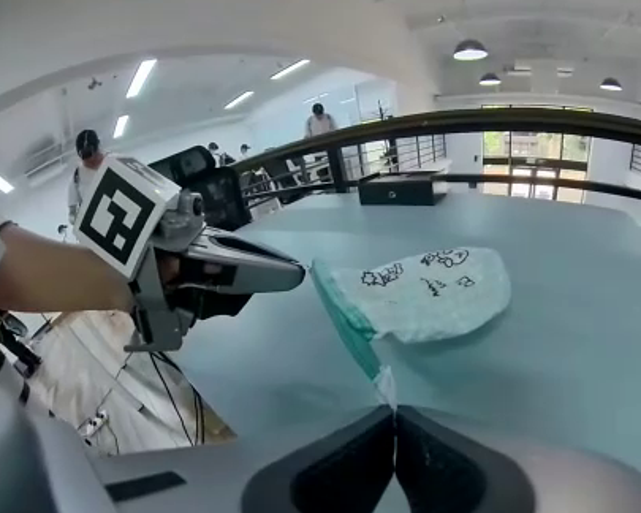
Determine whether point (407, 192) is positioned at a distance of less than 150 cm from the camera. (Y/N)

Y

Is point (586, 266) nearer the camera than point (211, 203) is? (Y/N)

Y

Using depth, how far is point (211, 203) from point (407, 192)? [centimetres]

around 102.1 cm

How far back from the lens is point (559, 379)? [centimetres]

around 12.7 cm

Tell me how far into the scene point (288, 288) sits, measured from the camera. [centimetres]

around 23.0 cm

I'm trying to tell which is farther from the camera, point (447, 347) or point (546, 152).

point (546, 152)

